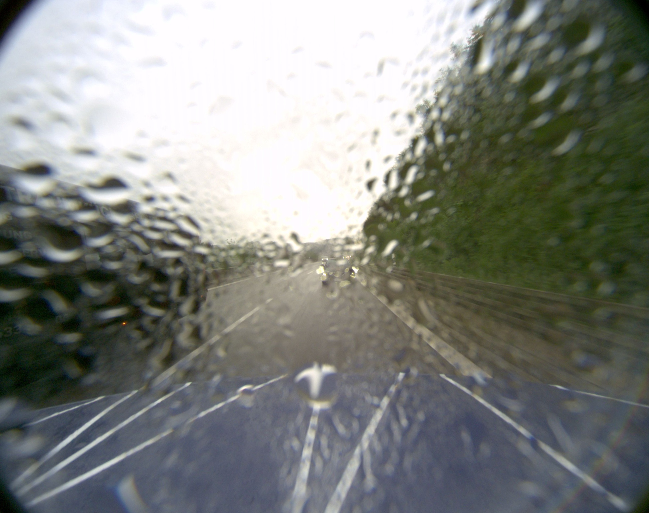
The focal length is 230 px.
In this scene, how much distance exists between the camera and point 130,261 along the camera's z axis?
3633mm

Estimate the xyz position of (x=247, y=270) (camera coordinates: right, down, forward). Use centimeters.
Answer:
(-708, 102, 2047)

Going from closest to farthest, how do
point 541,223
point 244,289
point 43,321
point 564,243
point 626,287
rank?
point 43,321 → point 626,287 → point 564,243 → point 541,223 → point 244,289

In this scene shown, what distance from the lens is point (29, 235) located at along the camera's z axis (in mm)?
2437

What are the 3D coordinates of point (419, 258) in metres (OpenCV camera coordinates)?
(4.17, -0.02, 10.17)

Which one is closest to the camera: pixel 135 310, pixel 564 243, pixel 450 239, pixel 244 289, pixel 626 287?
pixel 135 310

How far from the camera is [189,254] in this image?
17.0 ft

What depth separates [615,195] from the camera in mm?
4823

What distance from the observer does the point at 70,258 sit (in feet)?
9.20

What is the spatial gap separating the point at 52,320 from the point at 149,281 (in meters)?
1.51

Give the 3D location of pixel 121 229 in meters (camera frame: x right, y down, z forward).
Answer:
(-3.20, -0.47, 3.57)

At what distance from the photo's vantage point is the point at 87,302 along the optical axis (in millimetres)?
2943

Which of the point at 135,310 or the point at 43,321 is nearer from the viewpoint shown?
the point at 43,321

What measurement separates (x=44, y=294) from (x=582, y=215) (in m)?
9.30

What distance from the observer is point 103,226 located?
3.24m

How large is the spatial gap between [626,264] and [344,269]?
1047 cm

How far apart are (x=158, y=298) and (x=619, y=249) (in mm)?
7751

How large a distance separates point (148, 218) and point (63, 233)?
1.39 metres

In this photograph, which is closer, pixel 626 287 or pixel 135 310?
pixel 135 310

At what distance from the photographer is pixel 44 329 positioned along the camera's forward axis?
244 centimetres

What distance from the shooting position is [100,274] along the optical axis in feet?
10.2

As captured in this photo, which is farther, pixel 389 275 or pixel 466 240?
pixel 389 275

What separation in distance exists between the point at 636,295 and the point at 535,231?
2.91 metres
